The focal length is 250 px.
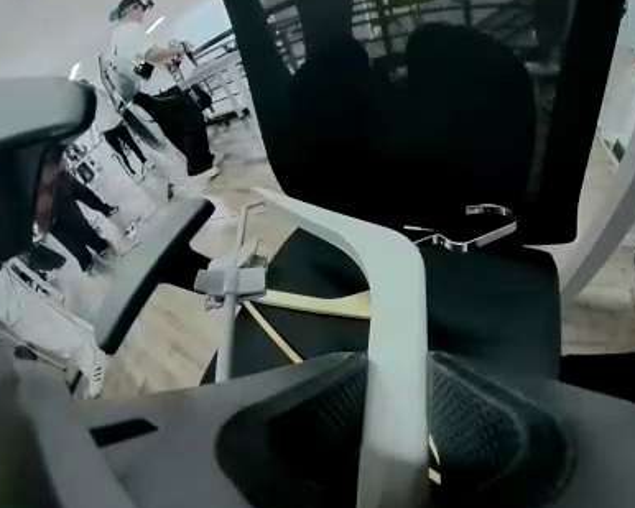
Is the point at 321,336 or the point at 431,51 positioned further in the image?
the point at 321,336

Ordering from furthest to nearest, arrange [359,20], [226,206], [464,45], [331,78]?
1. [226,206]
2. [331,78]
3. [359,20]
4. [464,45]

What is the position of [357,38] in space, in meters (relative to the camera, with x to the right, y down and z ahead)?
(0.028, -0.233, 0.217)

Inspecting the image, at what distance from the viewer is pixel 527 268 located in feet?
0.90

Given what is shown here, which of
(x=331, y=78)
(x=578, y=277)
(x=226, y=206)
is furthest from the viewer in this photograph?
(x=226, y=206)

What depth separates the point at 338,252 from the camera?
44.0 cm

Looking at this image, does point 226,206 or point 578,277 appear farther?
point 226,206

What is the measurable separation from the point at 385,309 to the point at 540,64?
25.1 cm

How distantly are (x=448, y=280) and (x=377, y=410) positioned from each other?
0.914ft

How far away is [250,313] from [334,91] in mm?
358

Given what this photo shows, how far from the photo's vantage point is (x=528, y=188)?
0.21 metres

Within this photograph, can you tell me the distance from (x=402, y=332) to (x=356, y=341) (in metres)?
0.24

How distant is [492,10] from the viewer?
124 mm

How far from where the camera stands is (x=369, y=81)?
0.24 metres

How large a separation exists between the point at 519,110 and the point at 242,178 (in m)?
1.93

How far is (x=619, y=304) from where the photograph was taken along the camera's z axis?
1.432 feet

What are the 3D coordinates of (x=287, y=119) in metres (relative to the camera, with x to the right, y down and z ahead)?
(-0.052, -0.192, 0.344)

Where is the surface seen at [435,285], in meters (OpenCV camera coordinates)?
(0.166, 0.048, 0.330)

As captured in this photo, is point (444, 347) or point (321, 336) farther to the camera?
point (321, 336)

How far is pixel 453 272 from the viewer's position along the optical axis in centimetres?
32.8

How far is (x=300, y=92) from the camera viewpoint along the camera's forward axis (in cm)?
30.4

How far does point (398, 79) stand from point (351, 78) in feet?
0.20

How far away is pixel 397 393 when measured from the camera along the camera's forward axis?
9.9 cm
